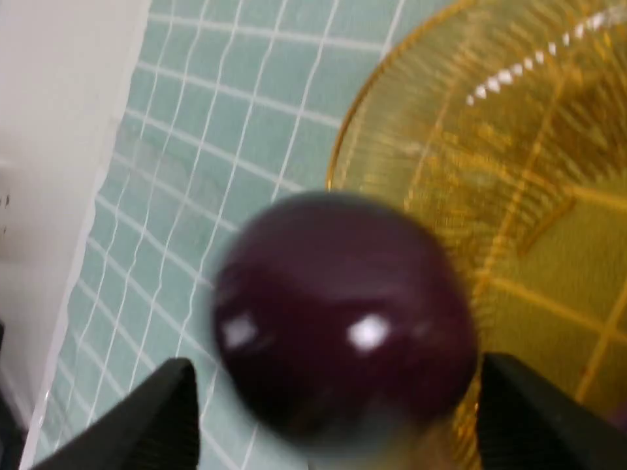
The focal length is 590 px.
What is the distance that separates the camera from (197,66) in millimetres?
418

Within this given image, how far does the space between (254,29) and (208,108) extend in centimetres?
6.1

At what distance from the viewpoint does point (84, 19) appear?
24.68 inches

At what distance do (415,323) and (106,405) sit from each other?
399mm

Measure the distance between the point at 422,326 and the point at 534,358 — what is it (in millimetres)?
106

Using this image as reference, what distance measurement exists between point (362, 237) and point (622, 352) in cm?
11.0

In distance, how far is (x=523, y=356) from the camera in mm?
204

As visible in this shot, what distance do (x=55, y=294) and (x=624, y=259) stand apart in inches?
20.90

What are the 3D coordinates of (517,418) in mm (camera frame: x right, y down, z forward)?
(33, 30, 96)

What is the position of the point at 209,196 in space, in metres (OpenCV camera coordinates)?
(-0.067, -0.025, 0.380)

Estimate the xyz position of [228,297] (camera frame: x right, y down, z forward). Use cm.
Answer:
(-1.8, 1.3, 12.6)

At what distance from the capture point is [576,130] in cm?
20.1

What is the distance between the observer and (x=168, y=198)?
0.421 meters

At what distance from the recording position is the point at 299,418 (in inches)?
4.61

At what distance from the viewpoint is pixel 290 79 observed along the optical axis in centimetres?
33.2

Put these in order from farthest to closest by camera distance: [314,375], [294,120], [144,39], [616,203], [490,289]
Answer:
[144,39] → [294,120] → [490,289] → [616,203] → [314,375]

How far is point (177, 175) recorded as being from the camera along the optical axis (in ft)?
1.366

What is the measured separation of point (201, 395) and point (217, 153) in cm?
15.1

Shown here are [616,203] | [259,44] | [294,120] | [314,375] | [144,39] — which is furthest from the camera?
[144,39]

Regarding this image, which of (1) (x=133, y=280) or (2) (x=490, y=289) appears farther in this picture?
(1) (x=133, y=280)

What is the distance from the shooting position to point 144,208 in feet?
1.469

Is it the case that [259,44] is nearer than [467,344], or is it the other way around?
[467,344]

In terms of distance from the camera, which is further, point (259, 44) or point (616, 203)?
point (259, 44)
